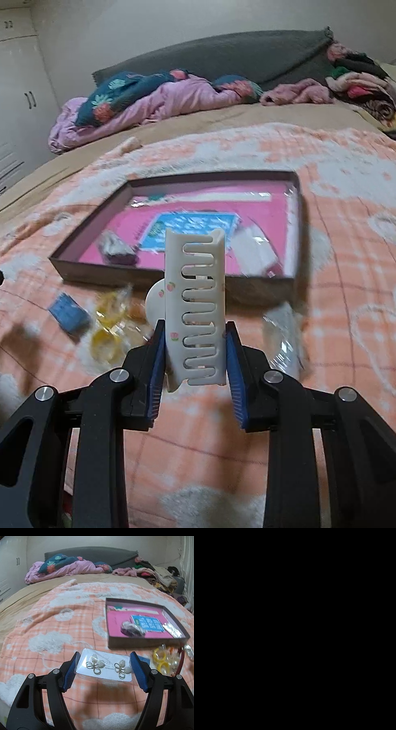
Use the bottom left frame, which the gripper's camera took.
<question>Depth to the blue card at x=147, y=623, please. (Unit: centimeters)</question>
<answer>30</answer>
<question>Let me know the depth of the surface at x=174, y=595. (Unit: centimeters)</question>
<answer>114</answer>
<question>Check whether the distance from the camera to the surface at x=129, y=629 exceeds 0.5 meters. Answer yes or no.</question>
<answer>No</answer>
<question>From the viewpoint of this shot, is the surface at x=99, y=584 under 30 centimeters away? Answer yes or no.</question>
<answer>No</answer>
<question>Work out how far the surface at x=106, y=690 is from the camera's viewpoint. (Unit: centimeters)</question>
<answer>16</answer>
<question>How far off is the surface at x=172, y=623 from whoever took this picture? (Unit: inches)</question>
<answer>12</answer>
